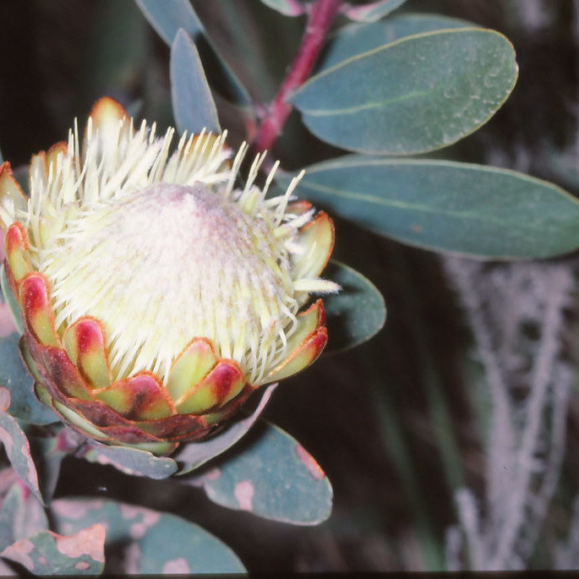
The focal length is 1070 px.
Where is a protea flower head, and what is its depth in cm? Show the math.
Location: (157, 281)
Opposite edges: (33, 158), (269, 382)
Apparent size = √((269 - 33)² + (382 - 158)²) = 325 px
Actual size ≈ 5.7 cm
Distance from the camera = focal length × actual size / apparent size = 1070 × 5.7 / 325 = 18.8 cm
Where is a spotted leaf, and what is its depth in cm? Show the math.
Location: (146, 538)
Opposite edges: (51, 510), (245, 570)
Apparent size = √((245 - 51)² + (570 - 510)²) = 203 px
Actual size ≈ 4.1 cm
Distance from the camera = focal length × actual size / apparent size = 1070 × 4.1 / 203 = 21.6 cm
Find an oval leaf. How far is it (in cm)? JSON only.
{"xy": [451, 205], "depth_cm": 23.0}
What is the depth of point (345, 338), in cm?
21.1
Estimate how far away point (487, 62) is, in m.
0.198
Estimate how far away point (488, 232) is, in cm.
22.8
